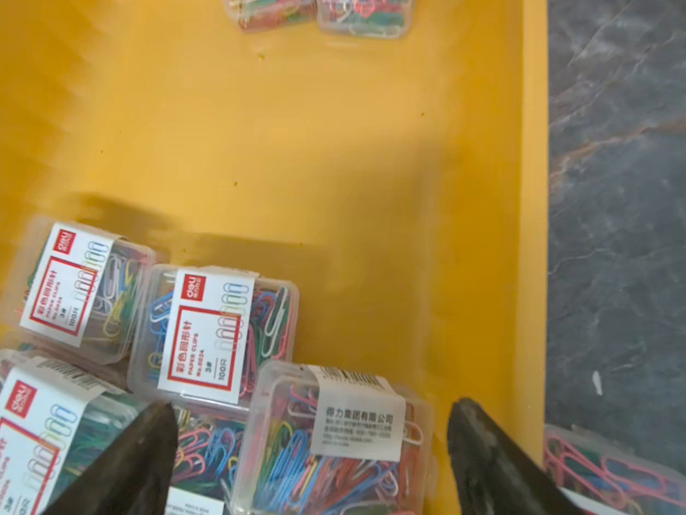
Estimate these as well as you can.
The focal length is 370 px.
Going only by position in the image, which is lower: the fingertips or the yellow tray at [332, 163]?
The fingertips.
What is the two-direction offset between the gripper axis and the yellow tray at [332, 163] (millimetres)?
9mm to the right, 22mm up.
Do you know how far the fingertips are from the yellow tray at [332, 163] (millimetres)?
About 123mm.
